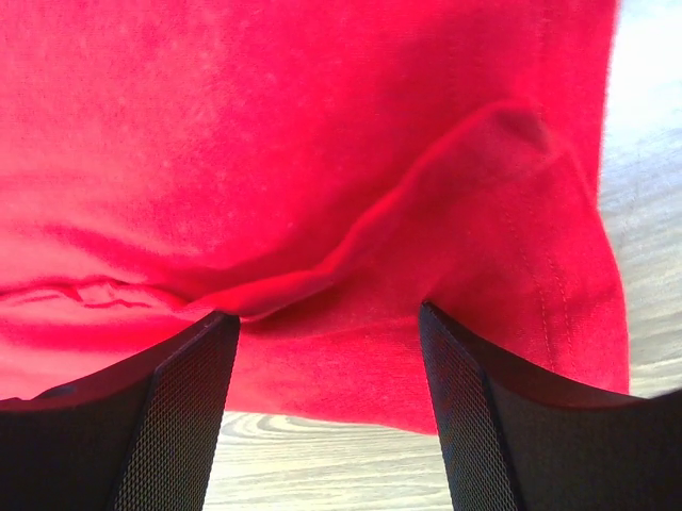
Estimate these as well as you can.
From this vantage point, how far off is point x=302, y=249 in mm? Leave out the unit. 139
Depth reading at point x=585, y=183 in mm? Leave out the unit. 110
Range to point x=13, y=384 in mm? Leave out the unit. 213
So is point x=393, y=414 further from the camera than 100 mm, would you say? yes
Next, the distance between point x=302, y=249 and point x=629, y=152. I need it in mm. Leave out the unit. 96
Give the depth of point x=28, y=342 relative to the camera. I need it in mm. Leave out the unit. 186
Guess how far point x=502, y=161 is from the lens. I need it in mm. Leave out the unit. 110
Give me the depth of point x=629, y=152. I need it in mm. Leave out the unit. 105
